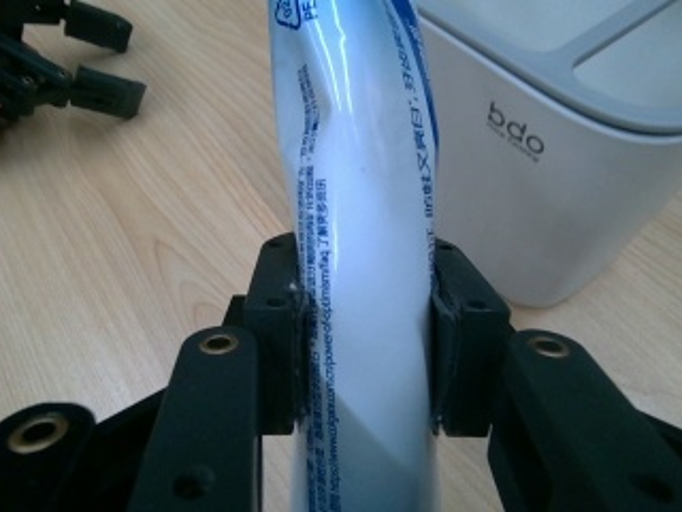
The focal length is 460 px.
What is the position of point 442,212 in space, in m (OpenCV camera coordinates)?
(0.044, -0.019, 0.204)

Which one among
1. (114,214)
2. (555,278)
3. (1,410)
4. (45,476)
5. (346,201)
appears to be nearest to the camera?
(45,476)

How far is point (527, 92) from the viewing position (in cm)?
12.2

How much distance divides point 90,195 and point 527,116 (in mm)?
235

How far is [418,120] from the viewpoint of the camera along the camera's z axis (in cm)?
8.1

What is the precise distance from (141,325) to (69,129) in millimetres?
156

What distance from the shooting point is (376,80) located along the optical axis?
3.09 inches

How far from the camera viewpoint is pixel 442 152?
0.571ft

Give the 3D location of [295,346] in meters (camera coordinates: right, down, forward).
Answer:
(-0.008, 0.015, 0.078)

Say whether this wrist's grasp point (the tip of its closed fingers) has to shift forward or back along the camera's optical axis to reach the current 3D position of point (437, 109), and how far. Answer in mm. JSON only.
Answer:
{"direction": "forward", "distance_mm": 46}

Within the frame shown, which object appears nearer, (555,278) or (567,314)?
(555,278)

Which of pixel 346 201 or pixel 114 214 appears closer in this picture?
pixel 346 201

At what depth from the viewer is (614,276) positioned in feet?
0.693

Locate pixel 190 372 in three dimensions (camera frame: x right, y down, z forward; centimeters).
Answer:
(-2.1, 1.6, 6.4)

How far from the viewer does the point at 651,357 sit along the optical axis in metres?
0.193

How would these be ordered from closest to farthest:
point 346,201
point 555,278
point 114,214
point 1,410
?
point 346,201
point 555,278
point 1,410
point 114,214

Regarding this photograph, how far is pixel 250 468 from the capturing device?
0.161 ft

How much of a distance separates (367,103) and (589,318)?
6.63 inches

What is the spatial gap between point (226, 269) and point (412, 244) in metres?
0.163

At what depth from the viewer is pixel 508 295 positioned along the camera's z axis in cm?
20.2

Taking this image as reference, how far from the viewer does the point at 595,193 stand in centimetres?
13.2

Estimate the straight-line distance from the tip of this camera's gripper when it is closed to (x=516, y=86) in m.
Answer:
0.067

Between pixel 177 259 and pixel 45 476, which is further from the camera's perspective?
pixel 177 259

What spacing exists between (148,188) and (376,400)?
222 mm

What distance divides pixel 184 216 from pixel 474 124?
161 mm

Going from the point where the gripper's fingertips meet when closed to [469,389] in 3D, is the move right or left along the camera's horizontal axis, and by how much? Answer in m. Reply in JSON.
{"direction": "right", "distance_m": 0.019}

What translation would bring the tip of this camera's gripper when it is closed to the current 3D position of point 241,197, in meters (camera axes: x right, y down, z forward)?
(-0.057, -0.038, 0.137)
